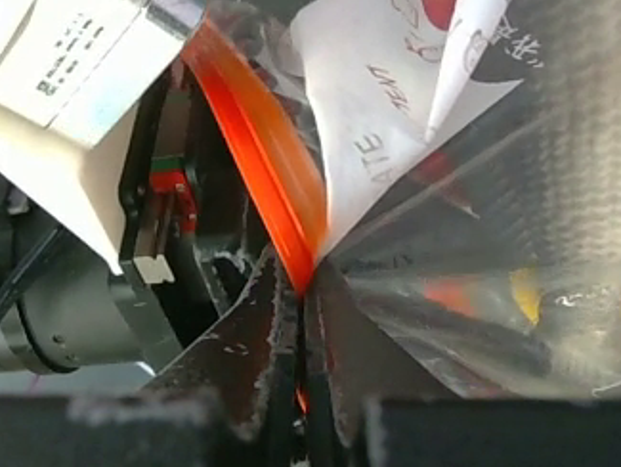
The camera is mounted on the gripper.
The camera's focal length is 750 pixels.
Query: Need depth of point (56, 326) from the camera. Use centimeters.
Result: Roughly 19.0 centimeters
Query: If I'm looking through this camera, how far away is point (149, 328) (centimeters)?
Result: Roughly 17.1 centimeters
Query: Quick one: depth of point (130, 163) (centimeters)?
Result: Roughly 16.3 centimeters
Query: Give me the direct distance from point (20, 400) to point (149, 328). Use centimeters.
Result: Roughly 13.8 centimeters
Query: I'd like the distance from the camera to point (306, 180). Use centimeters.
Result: Roughly 12.8 centimeters
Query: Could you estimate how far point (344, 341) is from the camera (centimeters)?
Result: Roughly 9.6 centimeters
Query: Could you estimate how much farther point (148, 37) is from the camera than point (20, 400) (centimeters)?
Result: Roughly 8.9 centimeters
